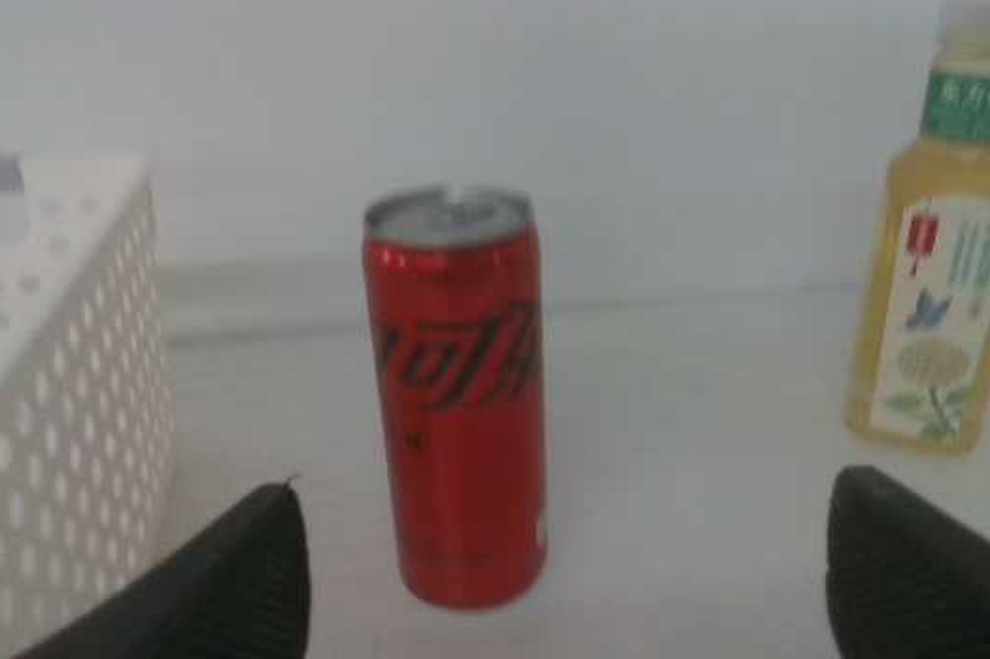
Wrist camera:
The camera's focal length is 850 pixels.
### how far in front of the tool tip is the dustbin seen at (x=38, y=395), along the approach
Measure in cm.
10.5 cm

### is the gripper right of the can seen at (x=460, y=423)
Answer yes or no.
yes

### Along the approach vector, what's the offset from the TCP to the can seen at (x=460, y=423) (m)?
0.134 m

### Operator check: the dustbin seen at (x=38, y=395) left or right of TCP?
left

